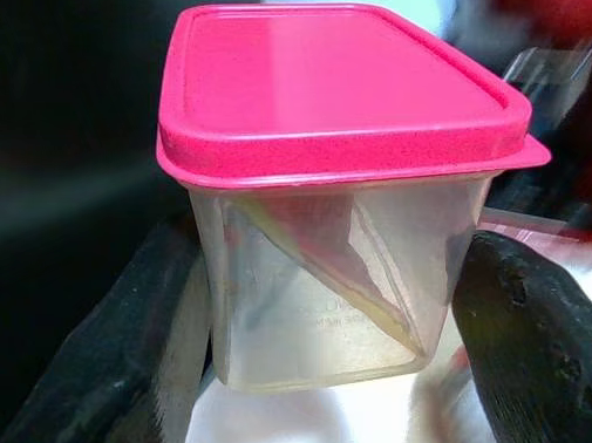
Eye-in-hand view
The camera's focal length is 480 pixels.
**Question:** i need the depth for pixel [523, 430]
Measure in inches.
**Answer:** Depth: 2.8 inches.

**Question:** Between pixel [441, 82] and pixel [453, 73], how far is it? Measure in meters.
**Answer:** It comes to 0.010 meters.

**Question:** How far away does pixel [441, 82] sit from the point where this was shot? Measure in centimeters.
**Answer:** Roughly 9.3 centimeters.

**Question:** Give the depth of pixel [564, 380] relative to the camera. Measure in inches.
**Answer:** Roughly 2.5 inches.

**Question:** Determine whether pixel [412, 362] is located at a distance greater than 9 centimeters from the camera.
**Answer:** Yep.

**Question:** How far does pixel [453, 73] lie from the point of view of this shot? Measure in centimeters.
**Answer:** Somewhere near 10.0 centimeters.

